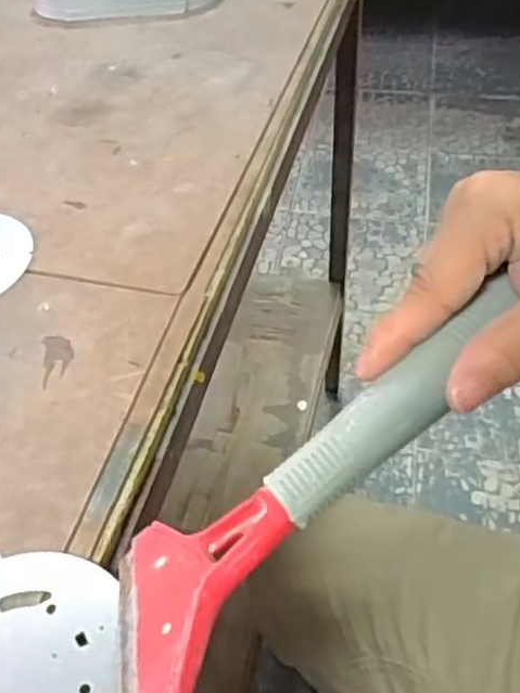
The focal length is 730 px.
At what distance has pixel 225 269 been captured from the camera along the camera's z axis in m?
0.443

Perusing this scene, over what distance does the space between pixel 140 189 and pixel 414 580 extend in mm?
328

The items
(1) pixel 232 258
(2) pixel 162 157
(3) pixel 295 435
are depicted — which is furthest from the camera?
(3) pixel 295 435

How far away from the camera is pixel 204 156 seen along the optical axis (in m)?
0.510

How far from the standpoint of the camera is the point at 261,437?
96.5cm

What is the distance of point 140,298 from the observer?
41.2 cm

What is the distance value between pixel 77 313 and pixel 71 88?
279 millimetres

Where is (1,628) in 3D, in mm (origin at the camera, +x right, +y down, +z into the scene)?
(-100, 107, 287)

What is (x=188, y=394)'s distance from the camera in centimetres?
39.2

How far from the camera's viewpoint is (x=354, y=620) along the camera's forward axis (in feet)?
1.819

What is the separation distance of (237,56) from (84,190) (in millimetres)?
223

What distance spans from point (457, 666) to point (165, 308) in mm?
291

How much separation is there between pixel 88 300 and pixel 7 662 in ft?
0.645

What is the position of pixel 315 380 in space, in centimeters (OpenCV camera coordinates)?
(7.2, 4.2, 102.2)

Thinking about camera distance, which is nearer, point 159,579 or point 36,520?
point 159,579

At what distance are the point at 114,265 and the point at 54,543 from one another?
0.180m

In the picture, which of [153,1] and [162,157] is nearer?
[162,157]

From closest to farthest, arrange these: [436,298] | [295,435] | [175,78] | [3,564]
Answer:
[436,298] < [3,564] < [175,78] < [295,435]

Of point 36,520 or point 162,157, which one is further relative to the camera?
point 162,157

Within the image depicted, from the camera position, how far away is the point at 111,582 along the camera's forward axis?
299 mm

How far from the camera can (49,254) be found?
17.47 inches

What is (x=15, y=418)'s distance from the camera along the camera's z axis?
358 millimetres

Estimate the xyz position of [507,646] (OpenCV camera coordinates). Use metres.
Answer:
(0.147, 0.178, 0.486)
